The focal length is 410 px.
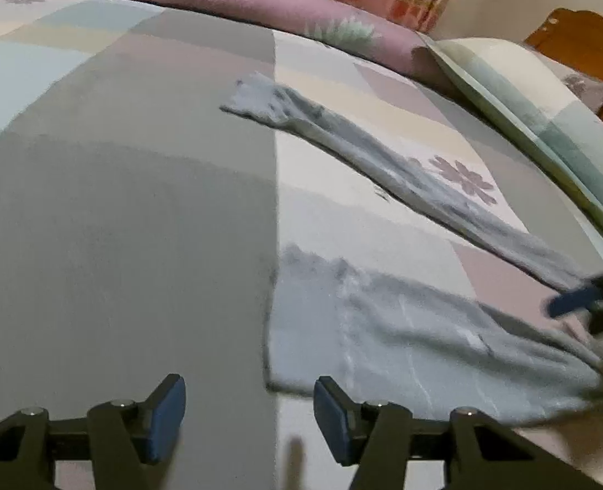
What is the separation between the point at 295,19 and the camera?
0.845m

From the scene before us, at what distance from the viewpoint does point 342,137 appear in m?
0.436

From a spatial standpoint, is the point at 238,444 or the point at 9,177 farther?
the point at 9,177

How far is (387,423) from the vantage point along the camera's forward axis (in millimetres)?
95

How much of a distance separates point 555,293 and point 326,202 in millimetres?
281

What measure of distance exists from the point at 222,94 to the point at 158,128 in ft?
0.426

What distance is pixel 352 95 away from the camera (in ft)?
2.033

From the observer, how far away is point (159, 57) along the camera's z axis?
0.488 metres

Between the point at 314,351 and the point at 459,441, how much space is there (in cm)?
14.3

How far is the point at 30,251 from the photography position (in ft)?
0.647

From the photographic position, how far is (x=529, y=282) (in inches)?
15.18

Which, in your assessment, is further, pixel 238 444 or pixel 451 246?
pixel 451 246

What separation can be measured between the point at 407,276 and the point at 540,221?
37.4cm

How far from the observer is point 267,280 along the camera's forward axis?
0.247 metres

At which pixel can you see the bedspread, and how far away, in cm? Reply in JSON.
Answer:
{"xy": [62, 245], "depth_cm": 20.9}

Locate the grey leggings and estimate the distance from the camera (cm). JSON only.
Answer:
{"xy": [393, 334], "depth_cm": 24.8}

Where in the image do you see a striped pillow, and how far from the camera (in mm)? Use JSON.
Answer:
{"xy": [558, 135], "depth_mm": 749}

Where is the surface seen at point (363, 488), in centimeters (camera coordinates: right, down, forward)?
(1.2, 4.1, 6.2)

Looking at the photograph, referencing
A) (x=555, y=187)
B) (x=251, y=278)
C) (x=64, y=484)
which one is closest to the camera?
(x=64, y=484)

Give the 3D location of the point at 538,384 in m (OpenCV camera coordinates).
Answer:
(0.184, 0.099, 0.264)
